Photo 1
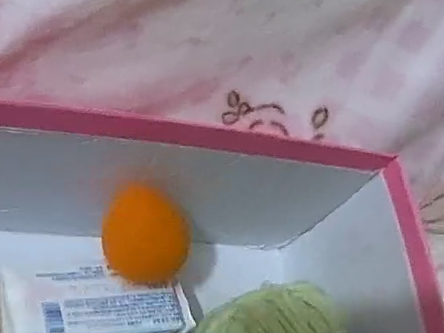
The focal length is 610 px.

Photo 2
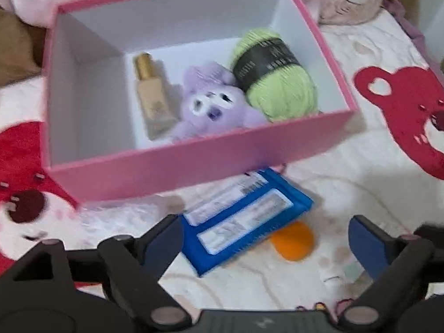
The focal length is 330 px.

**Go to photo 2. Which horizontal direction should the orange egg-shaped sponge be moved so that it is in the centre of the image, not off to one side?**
Left.

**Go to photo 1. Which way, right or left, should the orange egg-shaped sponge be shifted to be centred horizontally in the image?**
Right.

